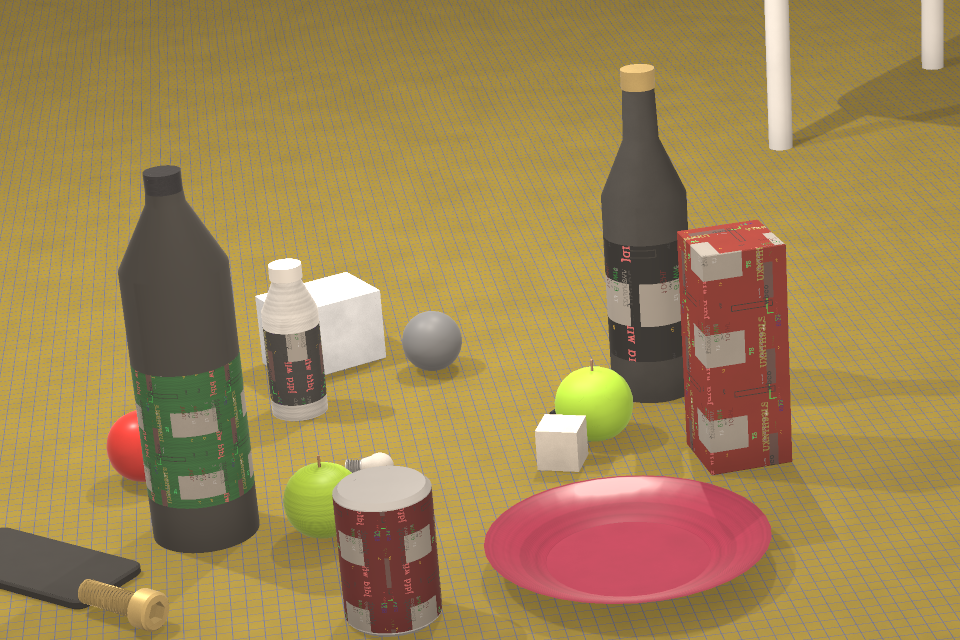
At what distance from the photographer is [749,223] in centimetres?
202.1

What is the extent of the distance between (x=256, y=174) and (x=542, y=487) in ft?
3.274

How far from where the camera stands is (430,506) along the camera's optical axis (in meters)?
1.788

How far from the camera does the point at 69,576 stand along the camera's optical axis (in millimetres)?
1918

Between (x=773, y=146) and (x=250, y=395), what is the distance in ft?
2.825

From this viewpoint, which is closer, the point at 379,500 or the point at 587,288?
the point at 379,500

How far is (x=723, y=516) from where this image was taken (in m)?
1.919

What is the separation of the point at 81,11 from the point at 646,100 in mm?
1884

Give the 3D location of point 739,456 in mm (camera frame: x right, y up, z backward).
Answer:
(217, -114, -2024)

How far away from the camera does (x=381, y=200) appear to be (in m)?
2.786

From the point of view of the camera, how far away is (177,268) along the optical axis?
1.877 meters

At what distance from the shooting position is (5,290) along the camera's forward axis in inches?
102.01

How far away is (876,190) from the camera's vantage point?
8.821 feet

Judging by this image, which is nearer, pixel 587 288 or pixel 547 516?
pixel 547 516

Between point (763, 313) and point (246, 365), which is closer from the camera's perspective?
point (763, 313)

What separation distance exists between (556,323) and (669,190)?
0.301 m

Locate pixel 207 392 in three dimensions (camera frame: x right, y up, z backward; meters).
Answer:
(-0.216, -0.057, -1.913)
